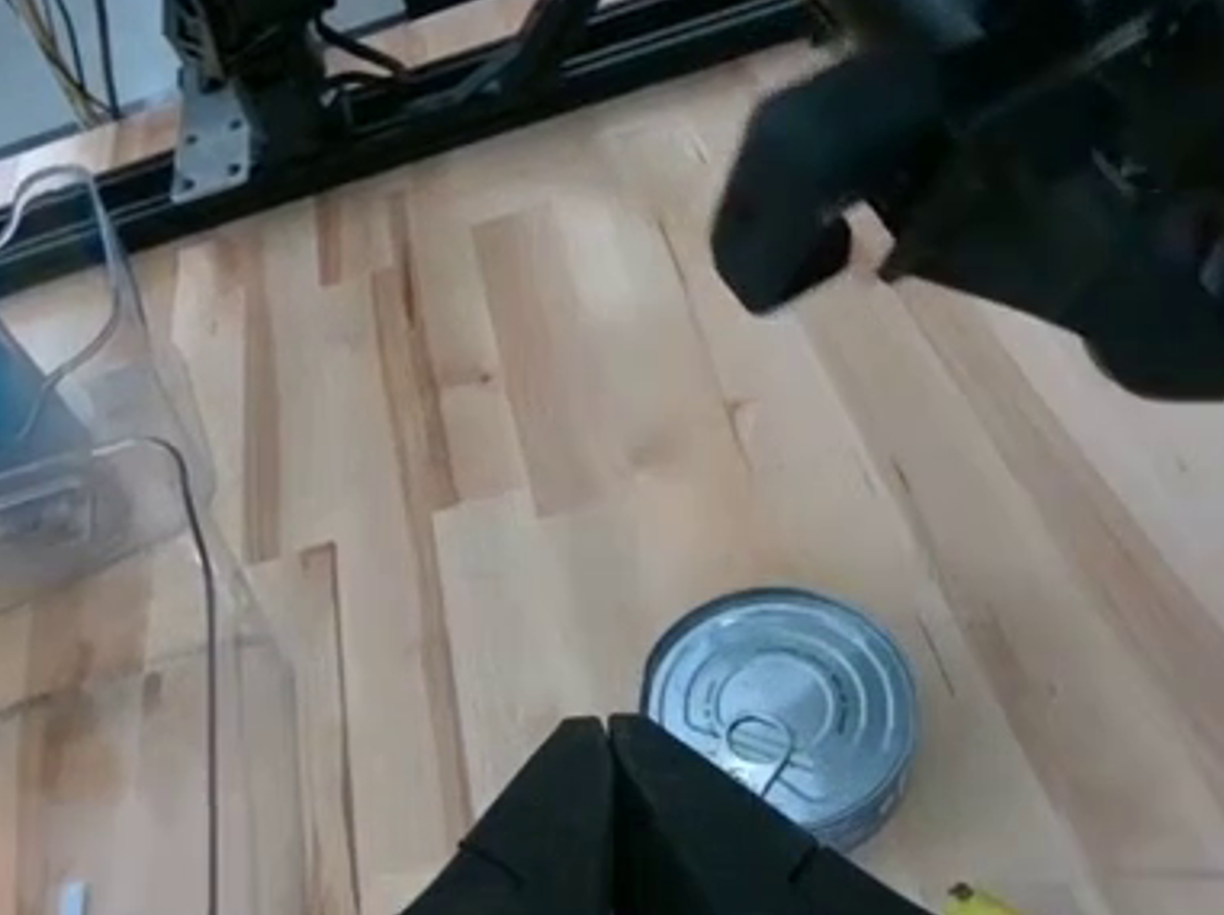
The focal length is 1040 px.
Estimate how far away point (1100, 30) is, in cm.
24.0
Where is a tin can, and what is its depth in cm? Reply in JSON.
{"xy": [779, 688], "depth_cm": 32.7}
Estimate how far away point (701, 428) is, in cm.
43.9
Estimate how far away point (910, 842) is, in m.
0.32
